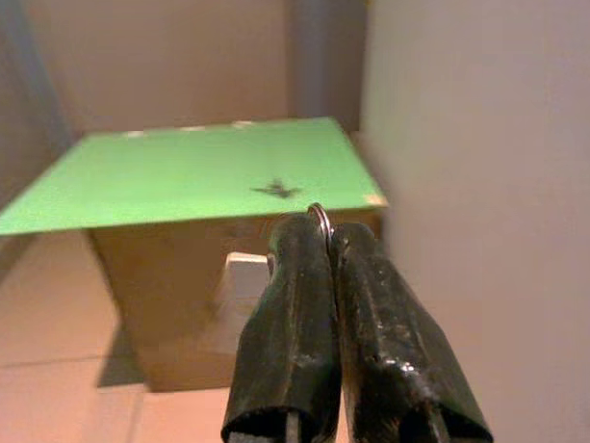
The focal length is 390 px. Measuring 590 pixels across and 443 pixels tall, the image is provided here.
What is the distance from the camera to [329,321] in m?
0.063

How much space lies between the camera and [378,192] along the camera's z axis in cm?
62.1

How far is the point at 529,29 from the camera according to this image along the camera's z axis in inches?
10.80

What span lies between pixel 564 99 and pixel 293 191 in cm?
42.8

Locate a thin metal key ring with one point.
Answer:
[319,217]

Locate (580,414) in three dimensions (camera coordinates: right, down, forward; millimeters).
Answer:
(188, 127, 257)

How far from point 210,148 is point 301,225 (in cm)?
78.6

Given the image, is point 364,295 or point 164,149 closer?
point 364,295

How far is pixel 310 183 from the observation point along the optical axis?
0.659 metres

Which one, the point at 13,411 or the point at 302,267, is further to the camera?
the point at 13,411

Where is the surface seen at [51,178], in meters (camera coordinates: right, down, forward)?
(-0.472, -0.083, 0.758)

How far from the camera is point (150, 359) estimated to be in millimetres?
797

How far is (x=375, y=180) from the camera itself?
683 mm

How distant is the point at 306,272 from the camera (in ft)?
0.236

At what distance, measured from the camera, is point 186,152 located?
82.6 centimetres

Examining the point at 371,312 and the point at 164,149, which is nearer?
the point at 371,312

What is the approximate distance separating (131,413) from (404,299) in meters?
0.957

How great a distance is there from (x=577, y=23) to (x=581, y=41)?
0.012m
